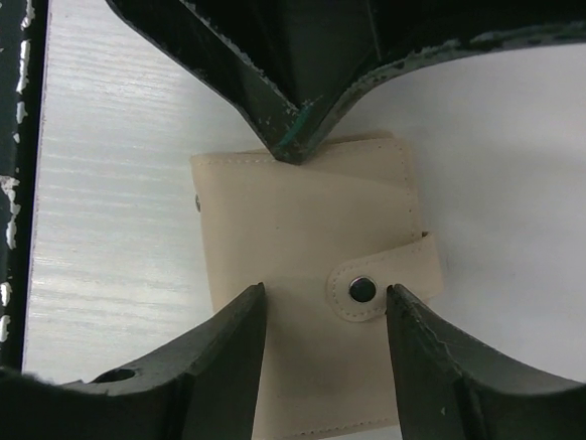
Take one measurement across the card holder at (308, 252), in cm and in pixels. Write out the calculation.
Physical size ≈ 8.4 cm
Edges: (212, 304), (440, 269)
Size in the image = sqrt((440 - 212)^2 + (304 - 269)^2) = 231 px
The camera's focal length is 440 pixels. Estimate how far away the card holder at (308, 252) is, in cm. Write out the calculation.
Distance = focal length * physical size / size in the image = 440 * 8.4 / 231 = 16.0 cm
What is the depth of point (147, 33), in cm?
10.0
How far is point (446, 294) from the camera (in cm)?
17.6
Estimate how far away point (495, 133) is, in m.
0.175
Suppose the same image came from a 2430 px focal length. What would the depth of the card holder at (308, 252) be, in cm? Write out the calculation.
Distance = focal length * physical size / size in the image = 2430 * 8.4 / 231 = 88.4 cm
